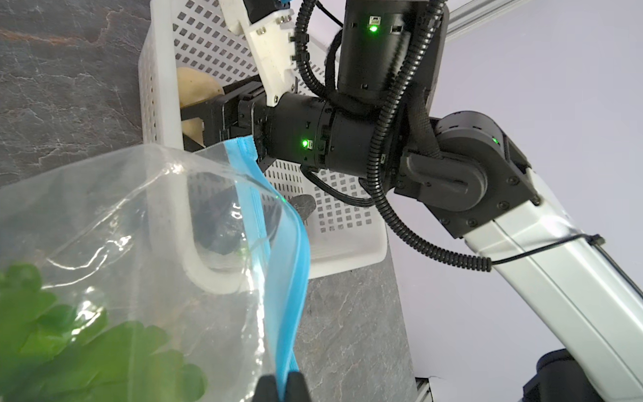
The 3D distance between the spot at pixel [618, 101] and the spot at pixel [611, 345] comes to 55.6 centimetres.
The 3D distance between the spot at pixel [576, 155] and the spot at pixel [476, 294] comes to 30.4 centimetres.
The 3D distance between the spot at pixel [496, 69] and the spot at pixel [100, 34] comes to 73.3 centimetres.
